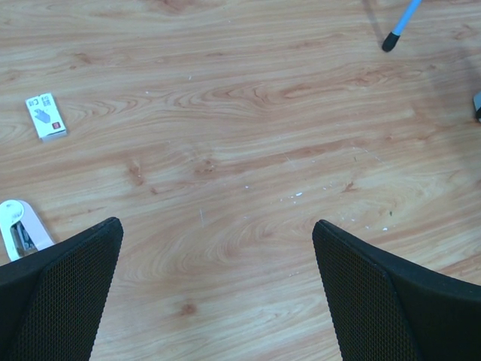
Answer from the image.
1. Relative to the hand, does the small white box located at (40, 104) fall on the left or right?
Left.
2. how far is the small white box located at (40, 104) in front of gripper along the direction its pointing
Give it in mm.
237 millimeters.
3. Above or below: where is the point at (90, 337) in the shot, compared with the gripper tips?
Below.
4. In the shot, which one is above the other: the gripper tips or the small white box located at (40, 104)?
The small white box located at (40, 104).
